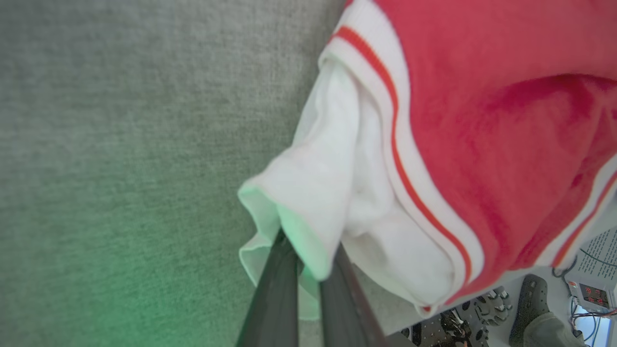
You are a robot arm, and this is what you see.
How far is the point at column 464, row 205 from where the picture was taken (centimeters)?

About 10.9 centimeters from the camera.

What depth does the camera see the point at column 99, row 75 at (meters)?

Estimated at 0.062 meters.

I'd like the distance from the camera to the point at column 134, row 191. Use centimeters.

Roughly 7.2 centimeters.

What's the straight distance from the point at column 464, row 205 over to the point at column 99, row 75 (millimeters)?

Around 146 millimeters, point to point.

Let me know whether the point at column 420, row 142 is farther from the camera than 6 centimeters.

Yes

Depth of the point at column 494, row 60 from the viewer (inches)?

Close to 3.7 inches.

